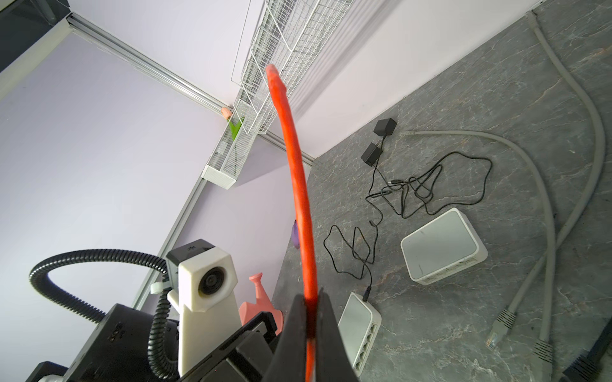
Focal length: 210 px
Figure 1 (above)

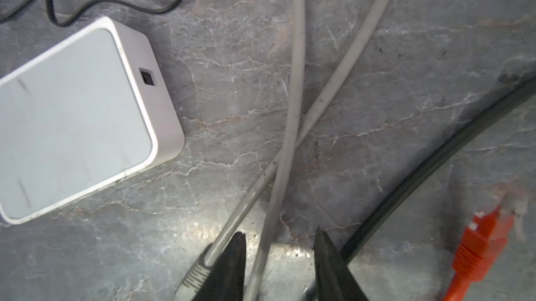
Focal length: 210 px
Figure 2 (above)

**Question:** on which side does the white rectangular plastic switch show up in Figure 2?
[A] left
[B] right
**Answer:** [A]

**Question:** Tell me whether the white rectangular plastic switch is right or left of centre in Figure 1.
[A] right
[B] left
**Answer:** [A]

